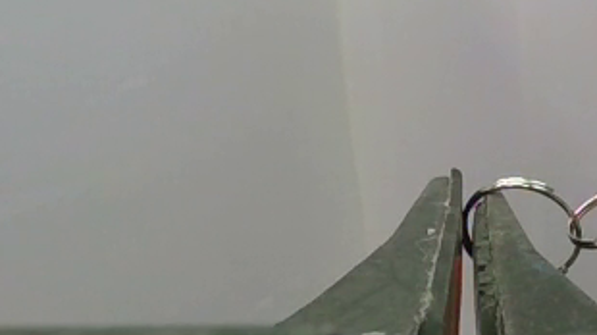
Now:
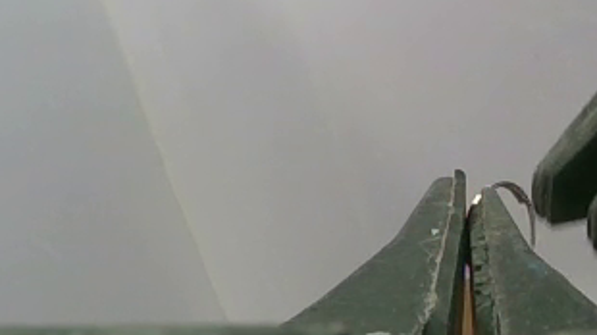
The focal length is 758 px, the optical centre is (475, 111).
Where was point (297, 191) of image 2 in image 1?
[474, 180]
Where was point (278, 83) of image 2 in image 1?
[481, 67]
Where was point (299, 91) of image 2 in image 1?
[501, 80]
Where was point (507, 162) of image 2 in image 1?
out of view
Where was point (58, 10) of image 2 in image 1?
out of view
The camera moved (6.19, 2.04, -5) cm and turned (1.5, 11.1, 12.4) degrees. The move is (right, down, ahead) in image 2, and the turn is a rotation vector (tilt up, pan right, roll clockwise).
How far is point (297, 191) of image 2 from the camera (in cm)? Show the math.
Same point in image 1: (474, 180)
Lens distortion: small
With the camera's turn undone = (474, 180) rotated by (-1.5, -11.1, -12.4) degrees = (344, 216)
Parallax in x = 344 - 297 = 47 px
Pixels from centre = 344 - 475 = -131 px
Depth = (focal length × move right - pixels from centre × move ahead) / parallax = (758 × 6.19 - (-131) × (-5)) / 47 = (4692.02 - 655) / 47 = 4037.02 / 47 = 85.9 cm
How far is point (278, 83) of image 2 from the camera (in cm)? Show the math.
Same point in image 1: (481, 67)
Lens distortion: small
With the camera's turn undone = (481, 67) rotated by (-1.5, -11.1, -12.4) degrees = (326, 102)
Parallax in x = 326 - 278 = 48 px
Pixels from centre = 326 - 475 = -149 px
Depth = (focal length × move right - pixels from centre × move ahead) / parallax = (758 × 6.19 - (-149) × (-5)) / 48 = (4692.02 - 745) / 48 = 3947.02 / 48 = 82.2 cm
